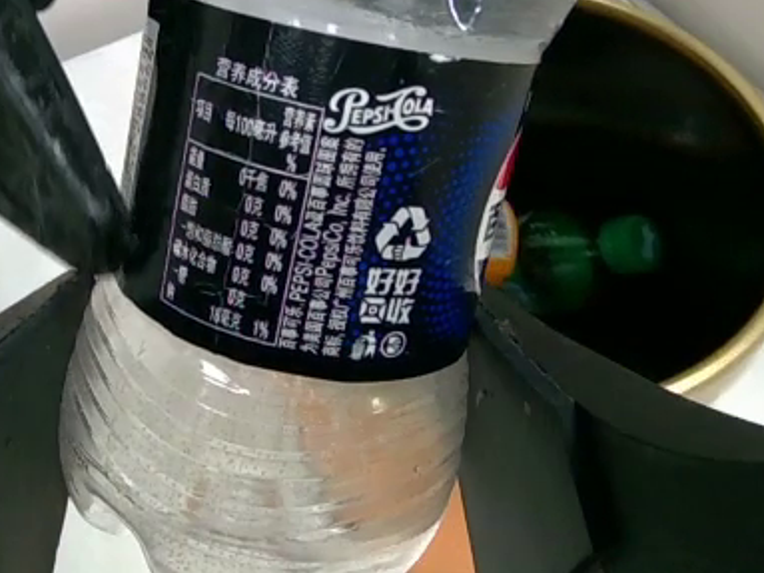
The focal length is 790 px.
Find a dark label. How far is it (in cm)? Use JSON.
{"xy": [312, 168], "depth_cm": 9.2}
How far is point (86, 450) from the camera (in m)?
0.11
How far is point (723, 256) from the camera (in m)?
0.34
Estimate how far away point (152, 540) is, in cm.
10.5
